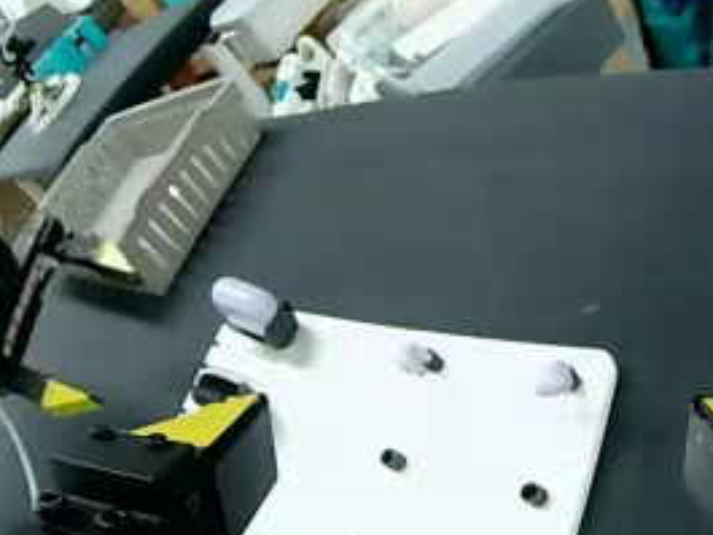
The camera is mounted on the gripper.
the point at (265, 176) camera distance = 57.1 cm.
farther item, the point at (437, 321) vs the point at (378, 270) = The point at (378, 270).
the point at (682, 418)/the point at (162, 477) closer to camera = The point at (162, 477).
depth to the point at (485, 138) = 41.7 cm.
